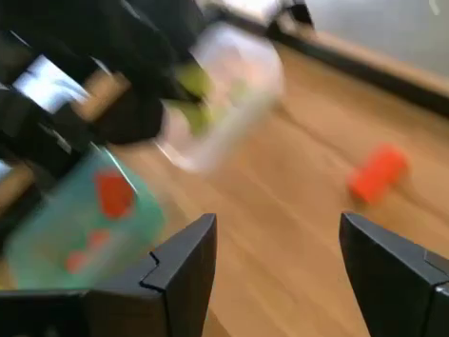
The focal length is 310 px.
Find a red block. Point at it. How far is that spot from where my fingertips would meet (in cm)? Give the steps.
Where the fingertips would meet: at (281, 224), depth ≈ 10.9 cm
Red block: at (379, 173), depth ≈ 31.9 cm
Forward = object depth - fingertip depth = 31.9 - 10.9 = 21.0 cm
Right of the fingertips ≈ 12.1 cm
Down from the fingertips ≈ -1.7 cm
Straight-line distance = √(forward² + right² + down²) = √(21.0² + 12.1² + (-1.7)²) = 24.3 cm
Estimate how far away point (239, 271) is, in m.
0.35
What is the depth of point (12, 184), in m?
0.59
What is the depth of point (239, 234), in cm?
36.5
